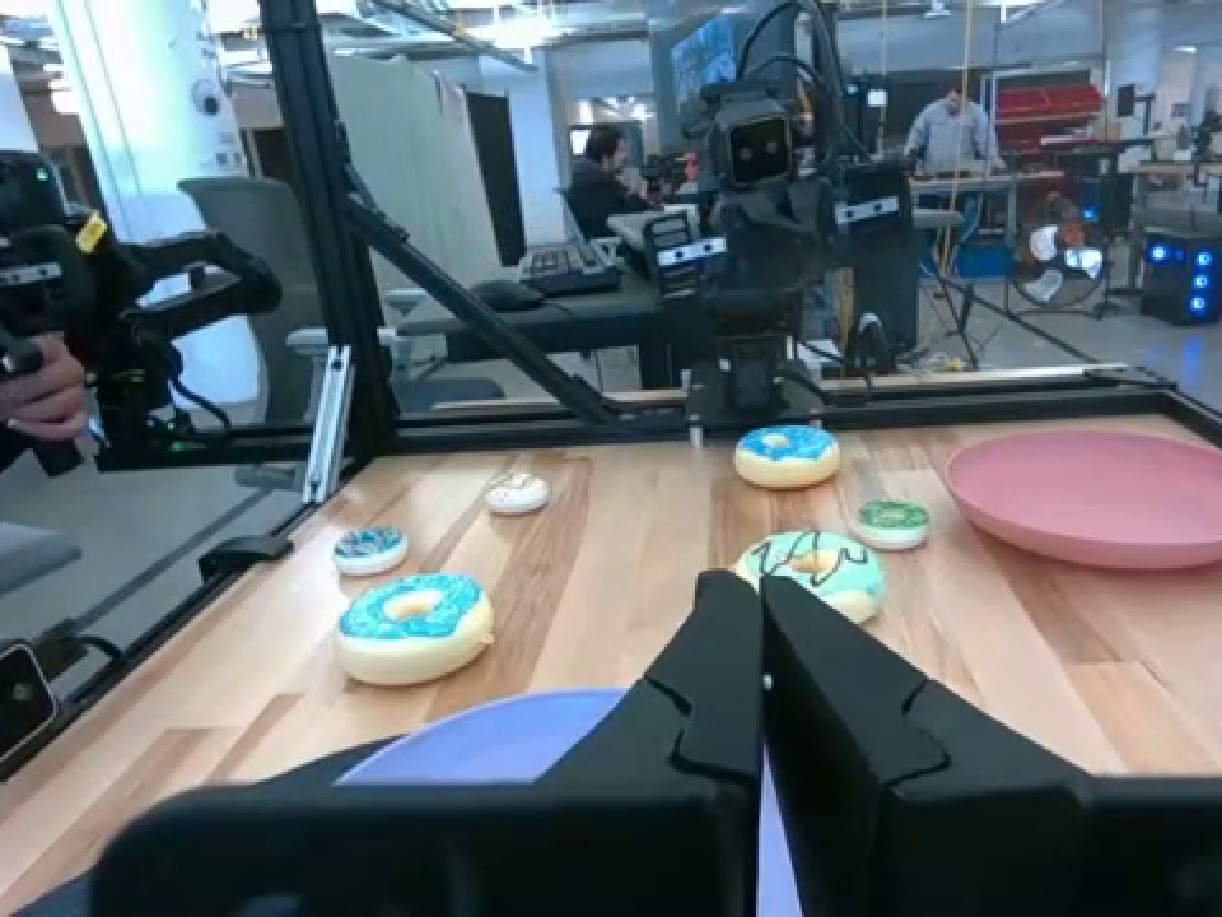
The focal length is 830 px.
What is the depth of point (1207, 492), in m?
0.526
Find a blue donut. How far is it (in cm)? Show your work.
Pixel: (365, 622)
Edges: (350, 606), (472, 606)
Apparent size = 472 − 350 = 122 px
Actual size ≈ 6.6 cm
Depth = focal length × actual size / apparent size = 830 × 6.6 / 122 = 44.9 cm
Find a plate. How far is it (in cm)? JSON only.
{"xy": [1118, 500], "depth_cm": 54.8}
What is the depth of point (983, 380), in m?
0.807
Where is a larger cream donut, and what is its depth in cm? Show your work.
Pixel: (785, 457)
Edges: (734, 457), (838, 457)
Apparent size = 838 − 734 = 104 px
Actual size ≈ 7.9 cm
Depth = focal length × actual size / apparent size = 830 × 7.9 / 104 = 63.0 cm
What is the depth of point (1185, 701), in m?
0.362
